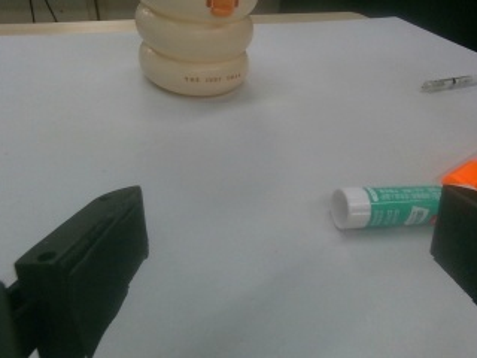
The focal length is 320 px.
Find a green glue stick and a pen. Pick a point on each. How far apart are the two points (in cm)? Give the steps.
Green glue stick: at (379, 206), depth ≈ 19.3 cm
Pen: at (453, 82), depth ≈ 39.9 cm
Offset in the image plane ≈ 21.8 cm
Depth offset = 39.9 − 19.3 = 20.6 cm
Straight-line distance = √(offset in the image plane² + depth offset²) = √(21.8² + 20.6²) = 30.0 cm
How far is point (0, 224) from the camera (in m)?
0.170
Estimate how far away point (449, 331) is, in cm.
16.5
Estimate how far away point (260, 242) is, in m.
0.188
